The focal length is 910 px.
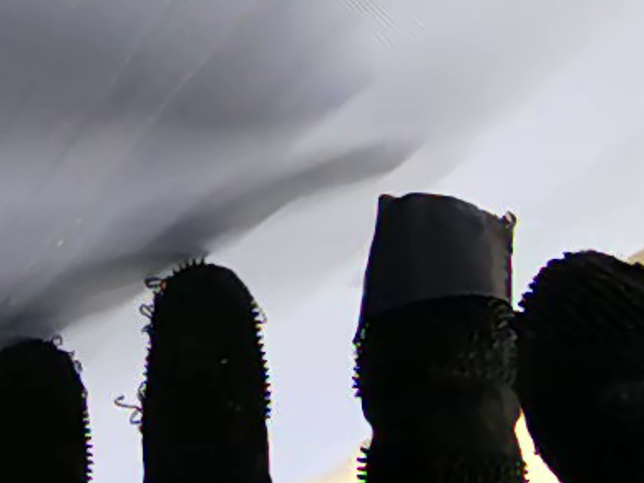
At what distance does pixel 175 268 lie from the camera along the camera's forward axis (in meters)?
0.160

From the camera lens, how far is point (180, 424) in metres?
0.131

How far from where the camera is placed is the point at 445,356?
0.128 m

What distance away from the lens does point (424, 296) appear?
13.2 centimetres

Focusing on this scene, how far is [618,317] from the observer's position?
9.0 centimetres

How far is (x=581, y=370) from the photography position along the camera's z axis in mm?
88

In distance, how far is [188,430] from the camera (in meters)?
0.130
